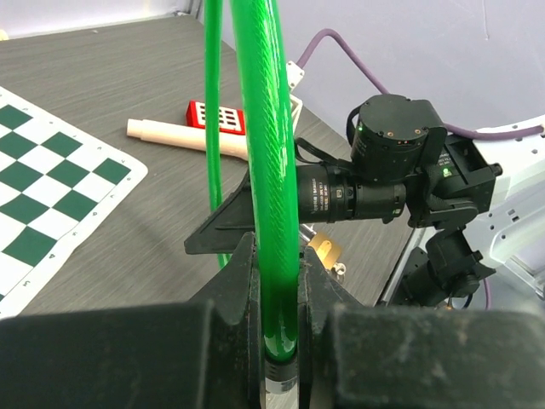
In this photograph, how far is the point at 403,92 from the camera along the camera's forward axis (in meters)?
0.747

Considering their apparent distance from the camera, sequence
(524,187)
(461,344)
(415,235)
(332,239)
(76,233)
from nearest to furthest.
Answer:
(461,344) → (524,187) → (76,233) → (332,239) → (415,235)

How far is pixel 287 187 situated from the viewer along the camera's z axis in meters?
0.094

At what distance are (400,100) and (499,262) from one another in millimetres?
301

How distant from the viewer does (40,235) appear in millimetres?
426

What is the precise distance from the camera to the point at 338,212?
34.1 cm

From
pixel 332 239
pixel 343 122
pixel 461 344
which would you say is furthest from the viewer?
pixel 343 122

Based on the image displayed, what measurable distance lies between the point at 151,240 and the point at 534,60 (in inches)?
26.90

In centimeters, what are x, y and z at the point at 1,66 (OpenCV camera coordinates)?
(-39.8, -20.4, 56.0)

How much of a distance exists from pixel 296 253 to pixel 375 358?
0.226 feet

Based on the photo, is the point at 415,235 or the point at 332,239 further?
the point at 415,235

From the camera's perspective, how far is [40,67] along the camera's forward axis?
0.588 m

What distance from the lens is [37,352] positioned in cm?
3.6

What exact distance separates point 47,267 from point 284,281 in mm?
395

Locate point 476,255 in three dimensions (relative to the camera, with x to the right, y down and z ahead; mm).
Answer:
(270, 67, 469)

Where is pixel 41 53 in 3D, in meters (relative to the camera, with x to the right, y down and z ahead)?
(-0.371, -0.243, 0.609)

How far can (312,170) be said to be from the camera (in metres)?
0.337

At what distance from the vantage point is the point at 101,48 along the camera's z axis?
0.678 m

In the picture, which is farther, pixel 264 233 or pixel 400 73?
pixel 400 73

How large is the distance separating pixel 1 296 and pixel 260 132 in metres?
0.404

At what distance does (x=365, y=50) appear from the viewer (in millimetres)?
748

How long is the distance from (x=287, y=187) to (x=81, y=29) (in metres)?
0.758

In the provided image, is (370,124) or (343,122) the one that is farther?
(343,122)
